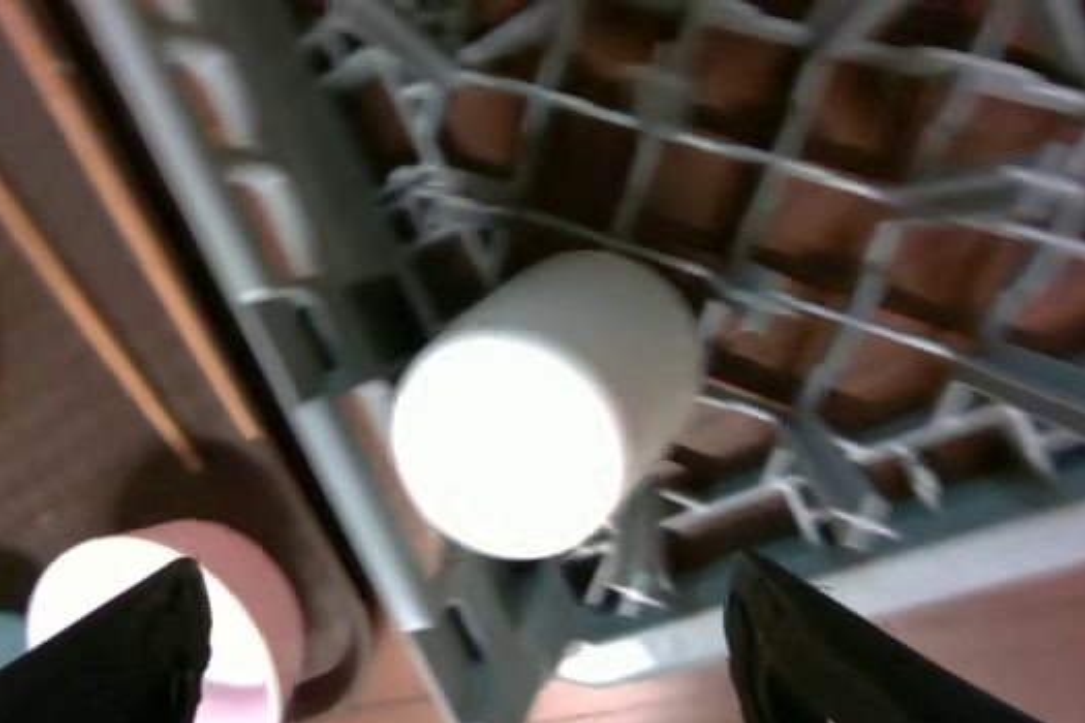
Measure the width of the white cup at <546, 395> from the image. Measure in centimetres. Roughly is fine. Close to 5 cm.
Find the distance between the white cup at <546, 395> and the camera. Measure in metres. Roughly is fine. The depth is 0.14 m.
